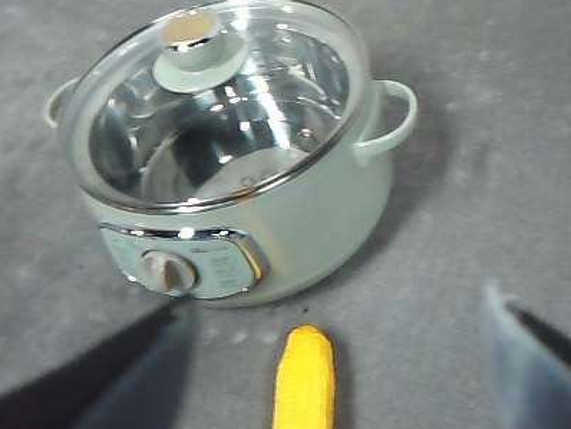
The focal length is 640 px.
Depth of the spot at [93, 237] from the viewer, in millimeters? Maybe 615 millimeters.
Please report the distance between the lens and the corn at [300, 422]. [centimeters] Somewhere near 41.7 centimeters.
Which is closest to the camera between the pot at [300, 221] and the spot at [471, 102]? Closer: the pot at [300, 221]
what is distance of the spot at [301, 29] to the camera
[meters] 0.523 meters, roughly.
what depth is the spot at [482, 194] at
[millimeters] Around 537 millimeters.
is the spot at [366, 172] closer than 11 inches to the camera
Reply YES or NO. NO
